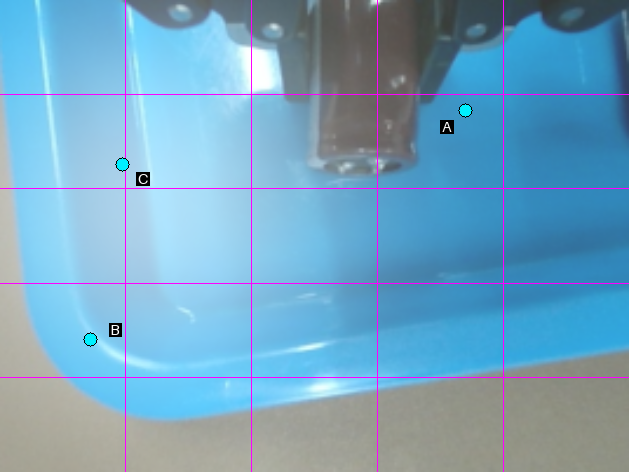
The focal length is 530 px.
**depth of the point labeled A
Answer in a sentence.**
The photo places the point labeled A at a depth of 15.7 cm.

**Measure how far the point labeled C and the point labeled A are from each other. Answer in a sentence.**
Going straight from the point labeled C to the point labeled A covers 10.2 cm.

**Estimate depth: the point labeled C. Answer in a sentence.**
The photo places the point labeled C at a depth of 15.7 cm.

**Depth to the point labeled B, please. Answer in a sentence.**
The depth at the point labeled B is 12.9 cm.

